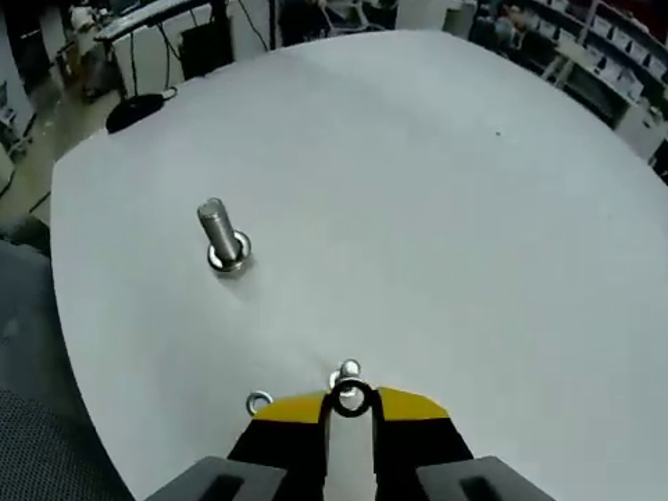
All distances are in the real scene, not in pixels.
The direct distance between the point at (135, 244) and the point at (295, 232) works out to sixteen centimetres.
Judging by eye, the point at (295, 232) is twenty-five centimetres from the camera.
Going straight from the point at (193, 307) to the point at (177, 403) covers eight centimetres.
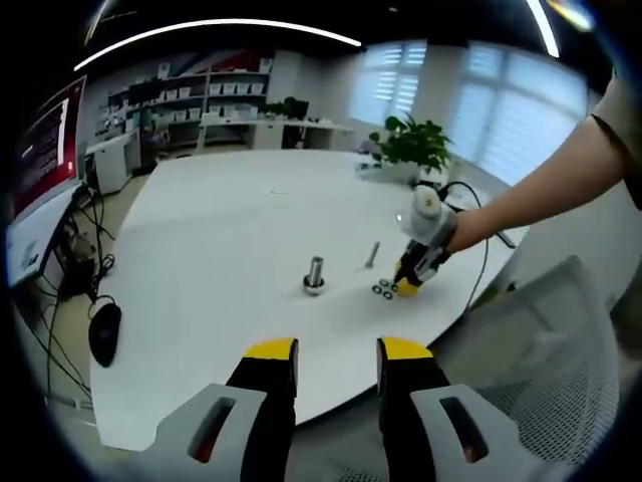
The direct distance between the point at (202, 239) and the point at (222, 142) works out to five hundred five centimetres.
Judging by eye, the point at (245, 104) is three hundred ninety-six centimetres from the camera.
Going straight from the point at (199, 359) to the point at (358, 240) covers forty-two centimetres.
